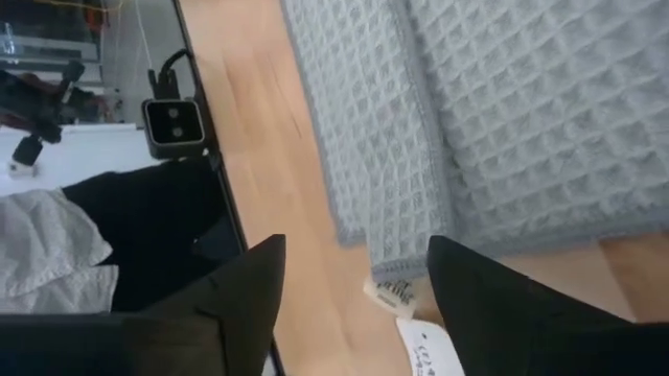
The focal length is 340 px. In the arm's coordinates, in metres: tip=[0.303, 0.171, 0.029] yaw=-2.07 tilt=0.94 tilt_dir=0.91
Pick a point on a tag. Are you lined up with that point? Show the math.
Tag: at (394, 296)
Where the gripper would land if lowered vertically: (433, 225)
Offset right in the image ≈ -0.021 m
Offset up in the image ≈ -0.040 m
Image right, in the arm's axes = (cos(yaw), sin(yaw)) = (cos(-2.07), sin(-2.07)) = (-0.479, -0.878)
Image up, in the arm's axes = (-sin(yaw), cos(yaw)) = (0.878, -0.479)
Move = offset right * image right + offset up * image up = -0.021 * (-0.479, -0.878) + (-0.040) * (0.878, -0.479) = (-0.025, 0.038) m
Target = tip + move = (0.303, 0.171) + (-0.025, 0.038) = (0.278, 0.209) m
Distance to move = sqrt((-0.025)^2 + 0.038^2) = 0.045 m
Lined up (within 0.02 m)? 0.045 >= 0.02, so no
